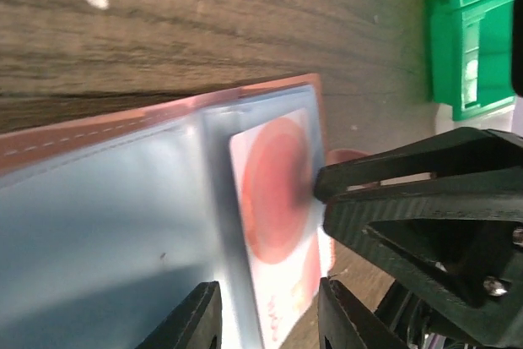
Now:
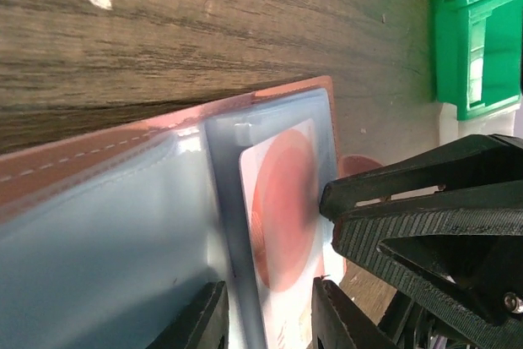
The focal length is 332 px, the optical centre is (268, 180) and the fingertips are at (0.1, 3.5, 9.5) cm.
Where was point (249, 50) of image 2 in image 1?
[238, 47]
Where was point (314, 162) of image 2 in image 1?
[305, 149]
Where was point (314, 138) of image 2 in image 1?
[306, 126]
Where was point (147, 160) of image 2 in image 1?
[141, 143]
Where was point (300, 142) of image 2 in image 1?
[292, 129]
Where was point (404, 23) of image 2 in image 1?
[397, 24]
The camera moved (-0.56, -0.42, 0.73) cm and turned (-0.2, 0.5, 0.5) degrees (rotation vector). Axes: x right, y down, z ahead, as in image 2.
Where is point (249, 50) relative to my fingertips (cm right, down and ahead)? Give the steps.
Same point in image 1: (238, 47)
Lens distortion: small
Corrected for the turn = (238, 47) rotated by (0.2, -0.5, -0.5) degrees = (234, 46)
Shift in x = 234 − 249 = -15 px
Pixels from centre = 234 − 268 = -34 px
Depth = (focal length × move right − pixels from centre × move ahead) / shift = (332 × (-0.56) − (-34) × 0.73) / (-15) = (-185.92 − (-24.82)) / (-15) = -161.1 / (-15) = 10.7 cm
Right of the camera = (x − centre x) × depth / focal length = (249 − 268) × 10.7 / 332 = -0.6 cm
Down from the camera = (y − centre y) × depth / focal length = (50 − 180) × 10.7 / 332 = -4.2 cm
Offset = (right, down, depth) − fingertips = (-0.6, -4.2, 10.7) − (0.1, 3.5, 9.5) = (-0.7, -7.7, 1.2) cm
Would the fingertips close on that exact spot? no
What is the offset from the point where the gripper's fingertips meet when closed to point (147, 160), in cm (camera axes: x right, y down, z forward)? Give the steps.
Same point in image 1: (141, 143)
Lens distortion: small
Corrected for the turn = (141, 143) rotated by (0.2, -0.5, -0.5) degrees = (137, 143)
Shift in y = 143 − 160 = -17 px
Pixels from centre = 143 − 180 = -37 px
Depth = (focal length × move down − pixels from centre × move ahead) / shift = (332 × (-0.42) − (-37) × 0.73) / (-17) = (-139.44 − (-27.01)) / (-17) = -112.43 / (-17) = 6.6 cm
Right of the camera = (x − centre x) × depth / focal length = (147 − 268) × 6.6 / 332 = -2.4 cm
Down from the camera = (y − centre y) × depth / focal length = (160 − 180) × 6.6 / 332 = -0.4 cm
Offset = (right, down, depth) − fingertips = (-2.4, -0.4, 6.6) − (0.1, 3.5, 9.5) = (-2.5, -3.9, -2.9) cm
Would the fingertips close on that exact spot? no
